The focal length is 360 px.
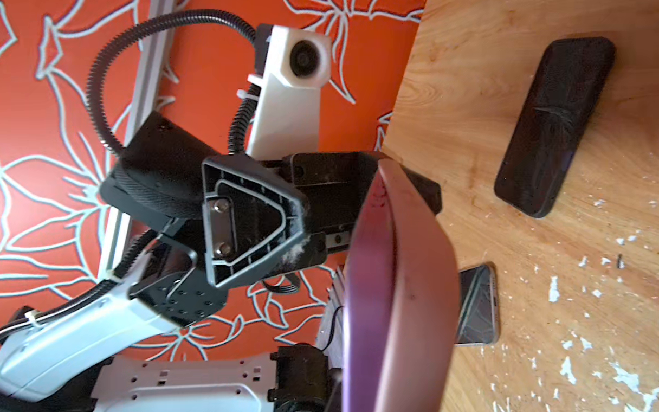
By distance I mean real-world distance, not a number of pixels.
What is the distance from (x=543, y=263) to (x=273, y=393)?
345 millimetres

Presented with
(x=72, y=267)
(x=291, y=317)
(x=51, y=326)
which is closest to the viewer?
(x=51, y=326)

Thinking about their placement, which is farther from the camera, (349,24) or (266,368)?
(349,24)

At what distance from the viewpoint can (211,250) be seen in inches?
7.85

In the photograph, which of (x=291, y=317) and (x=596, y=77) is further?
(x=291, y=317)

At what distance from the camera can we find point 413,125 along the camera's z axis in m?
0.600

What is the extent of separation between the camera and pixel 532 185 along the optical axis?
30.8 centimetres

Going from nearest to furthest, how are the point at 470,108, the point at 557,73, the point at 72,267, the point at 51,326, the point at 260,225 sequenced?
the point at 260,225
the point at 557,73
the point at 51,326
the point at 470,108
the point at 72,267

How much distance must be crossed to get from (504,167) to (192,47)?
56.2 cm

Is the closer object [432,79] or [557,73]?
[557,73]

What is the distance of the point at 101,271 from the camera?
28.88 inches

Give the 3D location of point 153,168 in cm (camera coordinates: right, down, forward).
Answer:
(-11.7, -2.4, 26.7)

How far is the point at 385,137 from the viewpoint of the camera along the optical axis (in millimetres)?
711

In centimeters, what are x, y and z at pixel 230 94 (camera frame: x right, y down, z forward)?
(-17.4, -19.3, 69.2)

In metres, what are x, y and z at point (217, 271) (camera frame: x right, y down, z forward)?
(-0.056, 0.031, 0.202)

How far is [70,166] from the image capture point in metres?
0.685

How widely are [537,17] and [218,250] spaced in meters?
0.385

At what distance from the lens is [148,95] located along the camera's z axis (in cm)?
65.2

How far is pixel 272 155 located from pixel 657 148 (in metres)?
0.260

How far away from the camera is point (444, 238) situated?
66 millimetres

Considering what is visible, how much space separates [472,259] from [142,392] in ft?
1.282

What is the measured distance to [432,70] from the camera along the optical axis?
0.569 metres

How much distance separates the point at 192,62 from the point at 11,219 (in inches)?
15.22
